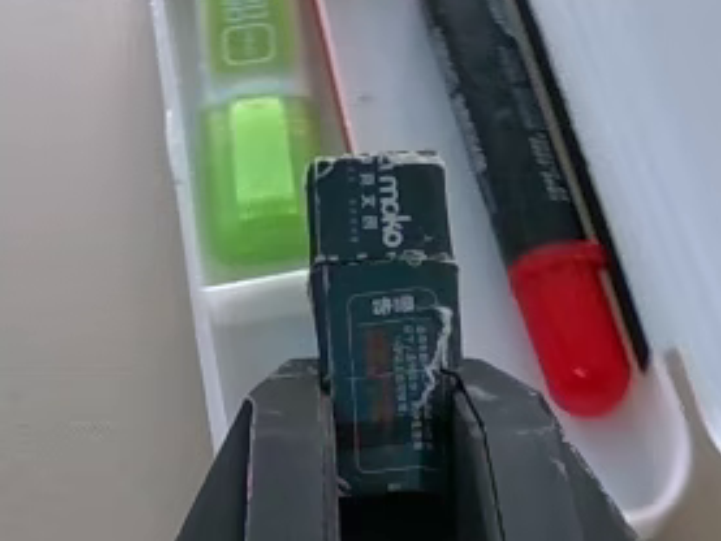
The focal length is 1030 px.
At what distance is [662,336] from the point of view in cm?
19.5

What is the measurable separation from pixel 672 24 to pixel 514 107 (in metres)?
0.035

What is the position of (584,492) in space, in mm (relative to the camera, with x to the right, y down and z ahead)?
(20, 21, 94)

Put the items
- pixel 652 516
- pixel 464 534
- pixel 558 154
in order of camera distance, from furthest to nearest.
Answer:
pixel 558 154, pixel 652 516, pixel 464 534

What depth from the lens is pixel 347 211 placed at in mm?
112

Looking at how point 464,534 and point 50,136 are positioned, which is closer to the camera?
point 464,534

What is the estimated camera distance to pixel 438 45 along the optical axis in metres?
0.238

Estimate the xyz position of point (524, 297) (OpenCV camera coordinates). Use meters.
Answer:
(0.032, 0.006, 0.204)

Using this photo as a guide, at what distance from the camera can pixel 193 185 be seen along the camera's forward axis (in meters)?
0.219

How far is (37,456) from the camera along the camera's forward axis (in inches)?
7.99

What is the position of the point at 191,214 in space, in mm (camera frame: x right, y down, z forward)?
(-36, -11, 215)

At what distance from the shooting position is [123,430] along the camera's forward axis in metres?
0.205

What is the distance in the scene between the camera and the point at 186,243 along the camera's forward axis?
0.218 m

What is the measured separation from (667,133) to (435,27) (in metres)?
0.064

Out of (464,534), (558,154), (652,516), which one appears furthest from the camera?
(558,154)

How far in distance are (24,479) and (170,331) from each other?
0.141 ft

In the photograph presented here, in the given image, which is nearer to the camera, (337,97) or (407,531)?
(407,531)

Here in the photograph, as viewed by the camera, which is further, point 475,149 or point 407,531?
point 475,149

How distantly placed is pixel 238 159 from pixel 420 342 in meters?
0.115

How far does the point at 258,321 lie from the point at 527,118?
0.232 ft

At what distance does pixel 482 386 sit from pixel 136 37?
177 mm

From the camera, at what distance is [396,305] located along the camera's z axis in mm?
111

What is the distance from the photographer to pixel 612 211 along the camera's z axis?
210 mm
